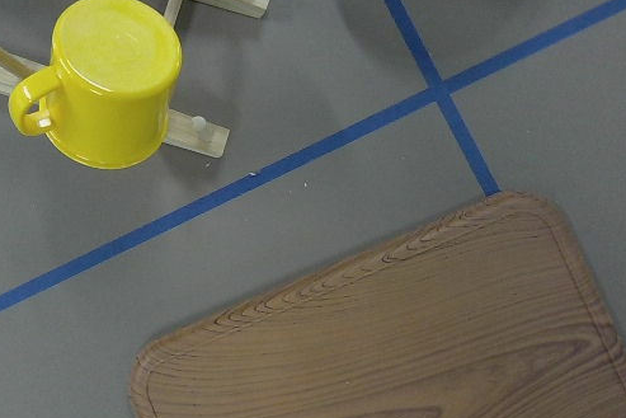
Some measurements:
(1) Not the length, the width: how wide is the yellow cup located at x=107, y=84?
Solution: 66 millimeters
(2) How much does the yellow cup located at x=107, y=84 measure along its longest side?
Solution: 95 millimeters
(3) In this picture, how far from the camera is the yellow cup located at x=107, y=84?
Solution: 290 millimeters
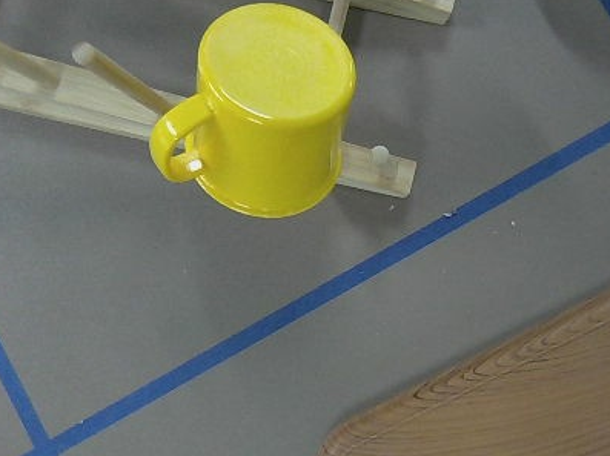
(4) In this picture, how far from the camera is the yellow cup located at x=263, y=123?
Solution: 287 millimeters
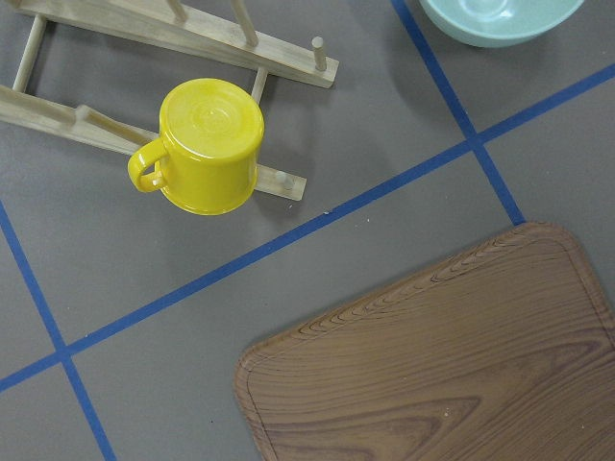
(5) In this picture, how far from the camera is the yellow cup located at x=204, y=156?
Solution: 273 millimeters
